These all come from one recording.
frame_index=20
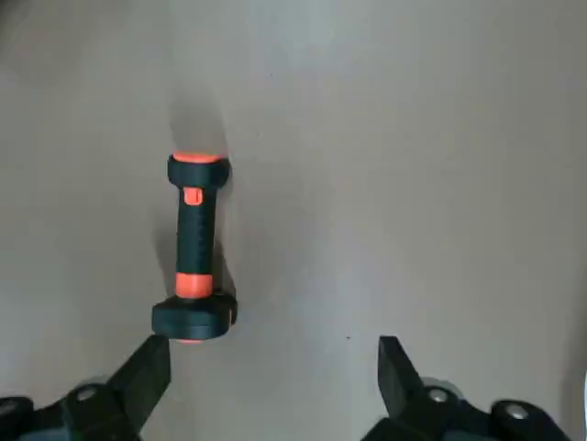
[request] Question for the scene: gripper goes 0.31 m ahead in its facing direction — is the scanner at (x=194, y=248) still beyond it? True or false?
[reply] False
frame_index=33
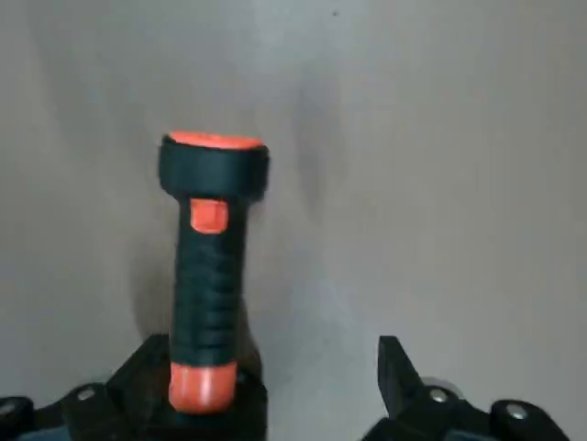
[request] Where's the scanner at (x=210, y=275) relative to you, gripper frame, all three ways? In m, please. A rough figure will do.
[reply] Left by 0.03 m / up by 0.03 m / forward by 0.00 m
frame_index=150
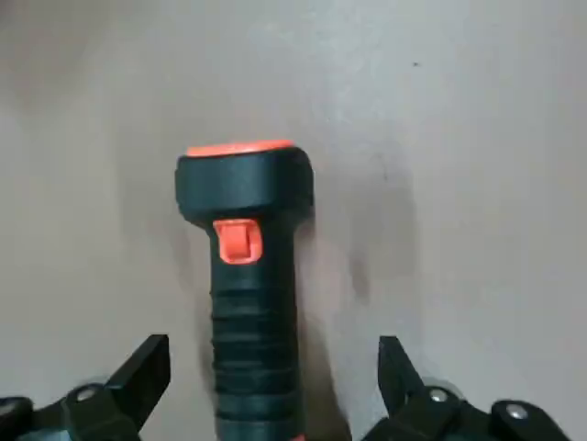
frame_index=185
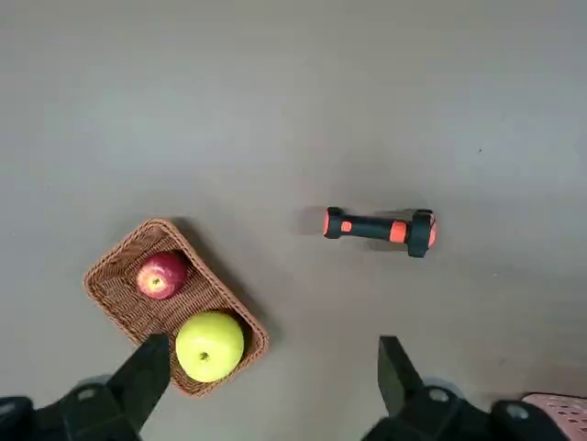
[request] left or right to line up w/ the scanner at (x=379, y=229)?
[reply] Right
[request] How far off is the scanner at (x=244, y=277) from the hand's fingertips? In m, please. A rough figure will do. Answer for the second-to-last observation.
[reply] 0.04 m
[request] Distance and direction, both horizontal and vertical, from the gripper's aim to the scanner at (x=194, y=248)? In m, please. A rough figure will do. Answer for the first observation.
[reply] Left by 0.08 m / up by 0.01 m
